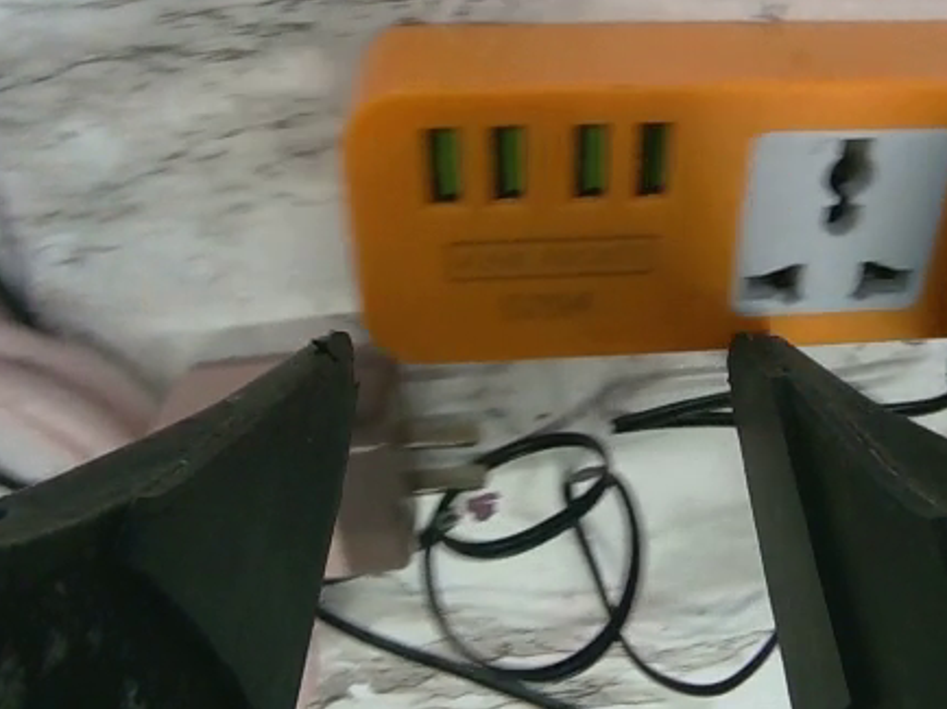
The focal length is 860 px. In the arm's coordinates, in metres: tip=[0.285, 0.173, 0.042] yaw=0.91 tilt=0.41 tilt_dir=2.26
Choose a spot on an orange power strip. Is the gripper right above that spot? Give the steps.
Orange power strip: at (570, 188)
Going straight down, the gripper lands at: (551, 360)
Gap right in the image ≈ 0.004 m
Gap up in the image ≈ 0.034 m
Image right, in the arm's axes = (cos(yaw), sin(yaw)) = (cos(0.91), sin(0.91)) = (0.614, 0.790)
Image up, in the arm's axes = (-sin(yaw), cos(yaw)) = (-0.790, 0.614)
Move = gap right × image right + gap up × image up = 0.004 × (0.614, 0.790) + 0.034 × (-0.790, 0.614) = (-0.024, 0.024) m
New position = tip + move = (0.285, 0.173) + (-0.024, 0.024) = (0.261, 0.197) m
Distance to move = √((-0.024)² + 0.024²) = 0.034 m
Lined up (within 0.02 m)? 0.034 ≥ 0.02, so no
